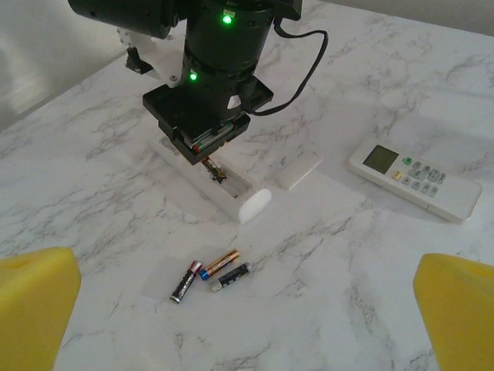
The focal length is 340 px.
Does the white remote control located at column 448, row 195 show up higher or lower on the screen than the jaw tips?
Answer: In the 2D image, the white remote control located at column 448, row 195 appears higher than the jaw tips.
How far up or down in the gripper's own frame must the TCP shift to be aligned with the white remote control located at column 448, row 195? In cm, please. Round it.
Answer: It's 12 cm down in the gripper's frame.
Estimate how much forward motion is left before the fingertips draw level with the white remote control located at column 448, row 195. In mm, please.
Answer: Close to 215 mm.
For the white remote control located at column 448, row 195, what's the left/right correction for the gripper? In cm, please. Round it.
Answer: Close to 20 cm to the right.
